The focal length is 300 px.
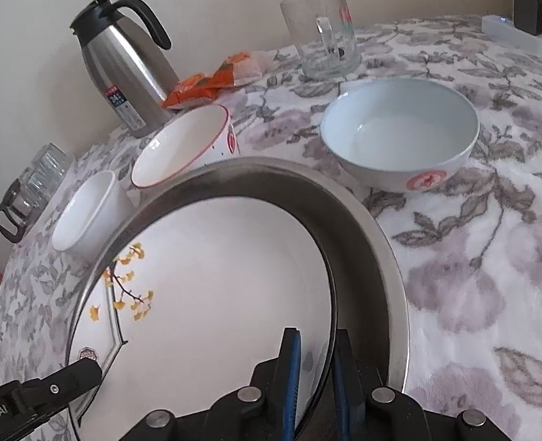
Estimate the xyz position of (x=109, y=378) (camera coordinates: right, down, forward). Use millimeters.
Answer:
(-118, 104, 165)

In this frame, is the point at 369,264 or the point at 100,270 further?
the point at 100,270

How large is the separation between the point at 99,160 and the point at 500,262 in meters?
0.667

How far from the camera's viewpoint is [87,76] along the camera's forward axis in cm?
53.4

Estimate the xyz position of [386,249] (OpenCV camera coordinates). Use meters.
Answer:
(0.051, 0.012, 0.123)

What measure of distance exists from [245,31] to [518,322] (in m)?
0.601

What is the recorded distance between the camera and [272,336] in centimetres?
14.7

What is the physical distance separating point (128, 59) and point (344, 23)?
0.332 m

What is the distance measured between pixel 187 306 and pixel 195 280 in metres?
0.018

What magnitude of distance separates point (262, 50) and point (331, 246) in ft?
1.701

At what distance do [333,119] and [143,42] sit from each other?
393 millimetres

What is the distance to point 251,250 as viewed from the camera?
178mm

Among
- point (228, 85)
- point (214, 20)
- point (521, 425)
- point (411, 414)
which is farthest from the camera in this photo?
point (214, 20)

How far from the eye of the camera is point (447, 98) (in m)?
0.188

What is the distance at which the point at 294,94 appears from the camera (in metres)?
0.352

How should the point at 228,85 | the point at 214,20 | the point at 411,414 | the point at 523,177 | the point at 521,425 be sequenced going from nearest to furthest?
the point at 411,414 → the point at 521,425 → the point at 523,177 → the point at 228,85 → the point at 214,20

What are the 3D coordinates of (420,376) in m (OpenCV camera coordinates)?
(0.081, 0.085, 0.132)

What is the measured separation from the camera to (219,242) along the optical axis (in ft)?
0.630

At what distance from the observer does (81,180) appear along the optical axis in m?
0.539

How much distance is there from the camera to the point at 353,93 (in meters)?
0.223

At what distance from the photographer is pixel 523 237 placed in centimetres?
14.8

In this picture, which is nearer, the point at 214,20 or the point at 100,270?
the point at 100,270

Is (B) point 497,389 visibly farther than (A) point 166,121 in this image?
No
